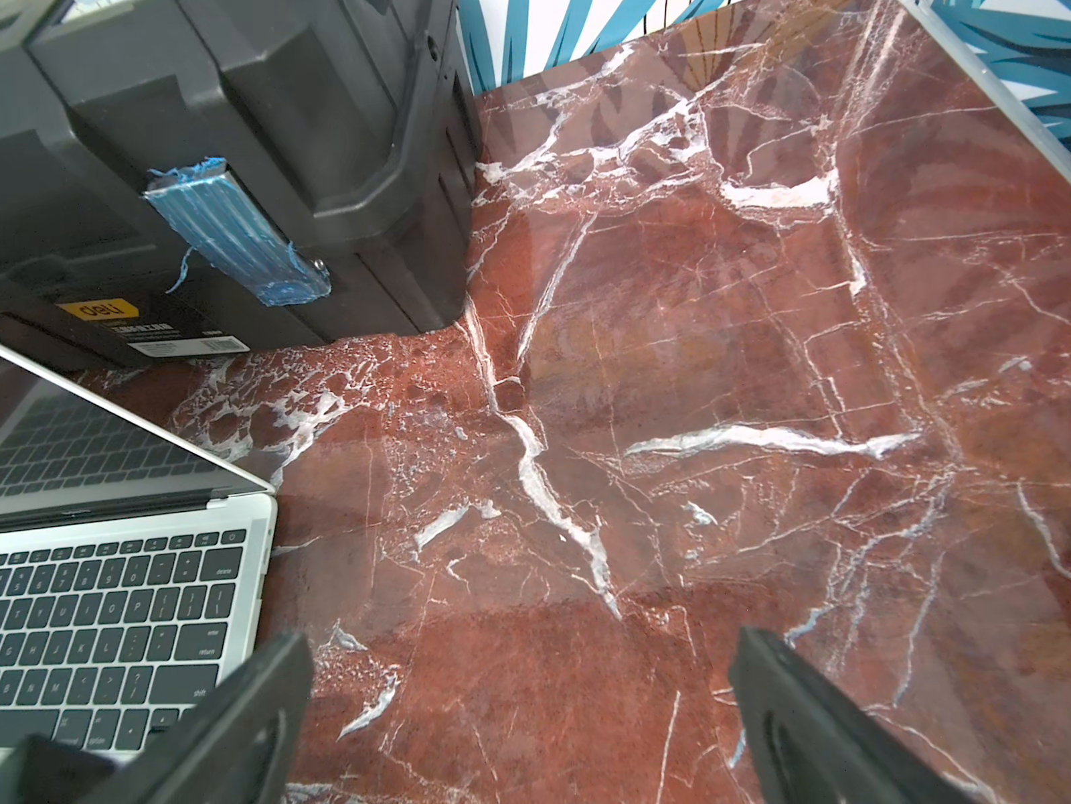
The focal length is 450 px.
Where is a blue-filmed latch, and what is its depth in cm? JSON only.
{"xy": [238, 236], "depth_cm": 20.4}
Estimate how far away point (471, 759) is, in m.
0.200
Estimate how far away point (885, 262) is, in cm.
24.4
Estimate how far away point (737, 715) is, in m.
0.184
